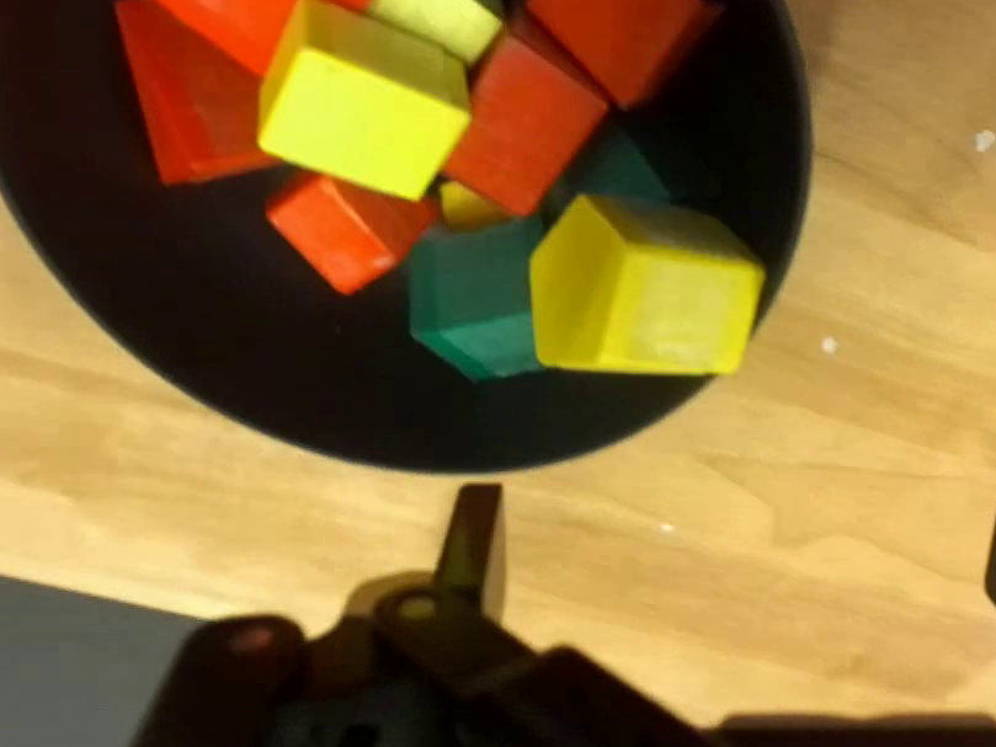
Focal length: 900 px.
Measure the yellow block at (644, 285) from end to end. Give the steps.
True size: about 5.3 cm
Opposite edges: (531, 279), (759, 293)
Apparent size = sqrt((759 - 531)^2 + (293 - 279)^2) = 228 px
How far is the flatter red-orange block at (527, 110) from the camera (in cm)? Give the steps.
True size: about 3.8 cm
Opposite edges: (473, 189), (566, 55)
Apparent size = sqrt((566 - 473)^2 + (189 - 55)^2) = 163 px
Distance = focal length * true size / apparent size = 900 * 3.8 / 163 = 21.0 cm
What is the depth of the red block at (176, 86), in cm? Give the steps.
True size: about 2.4 cm
Opposite edges: (138, 96), (241, 70)
Apparent size = sqrt((241 - 138)^2 + (96 - 70)^2) = 106 px
Distance = focal length * true size / apparent size = 900 * 2.4 / 106 = 20.4 cm
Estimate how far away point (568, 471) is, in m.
0.343
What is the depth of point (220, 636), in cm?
10.4
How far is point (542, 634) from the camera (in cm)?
42.3
